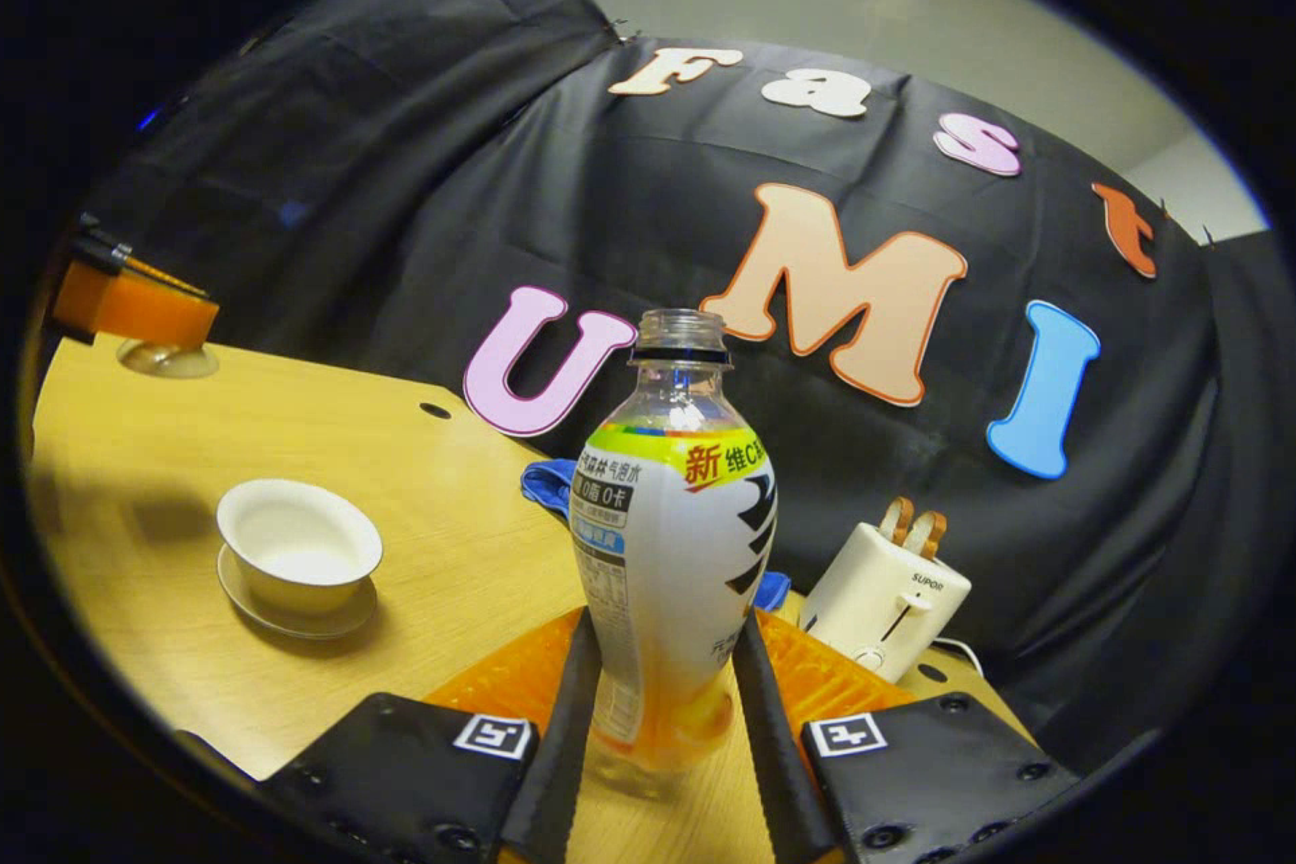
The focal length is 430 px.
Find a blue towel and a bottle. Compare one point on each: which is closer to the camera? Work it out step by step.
Blue towel: pixel (547, 476), depth ≈ 48.8 cm
Bottle: pixel (674, 492), depth ≈ 9.0 cm
Comparison: 9.0 < 48.8
Closer to the camera: bottle
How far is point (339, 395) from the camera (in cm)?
50.7
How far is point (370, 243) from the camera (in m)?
0.665
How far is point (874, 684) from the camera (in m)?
0.080
